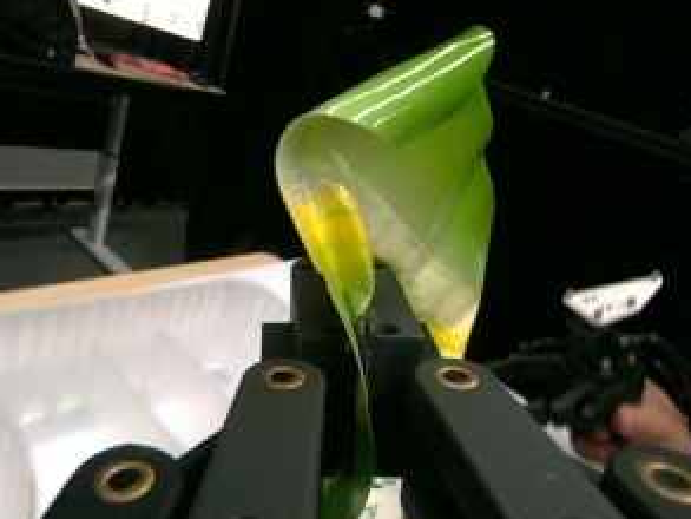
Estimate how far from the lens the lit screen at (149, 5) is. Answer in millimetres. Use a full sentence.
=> From where the picture was taken, the lit screen at (149, 5) is about 1588 millimetres away.
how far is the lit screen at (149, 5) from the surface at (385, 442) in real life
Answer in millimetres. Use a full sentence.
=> The segment joining the surface at (385, 442) and the lit screen at (149, 5) has a length of 1840 millimetres.
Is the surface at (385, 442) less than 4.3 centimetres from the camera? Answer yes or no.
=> no
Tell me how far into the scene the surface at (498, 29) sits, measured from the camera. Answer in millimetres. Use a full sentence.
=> Looking through the camera, the surface at (498, 29) is about 1376 millimetres away.
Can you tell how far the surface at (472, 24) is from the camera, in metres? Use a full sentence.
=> From the lens, the surface at (472, 24) is about 1.408 metres away.
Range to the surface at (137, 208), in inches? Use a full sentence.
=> The depth of the surface at (137, 208) is 90.0 inches.
